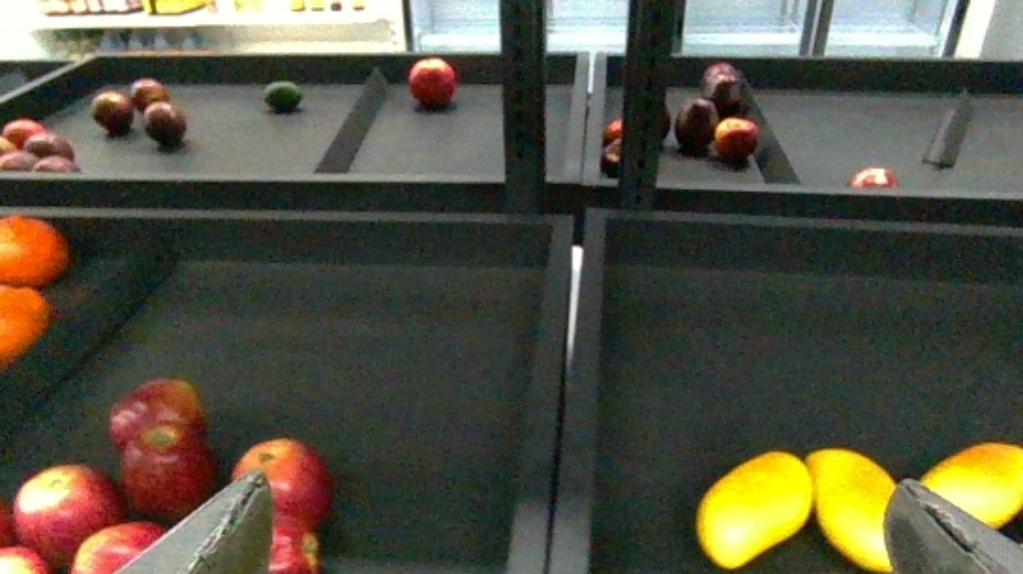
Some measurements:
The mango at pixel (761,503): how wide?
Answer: 2.4in or so.
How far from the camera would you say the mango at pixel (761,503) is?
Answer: Close to 22.1in.
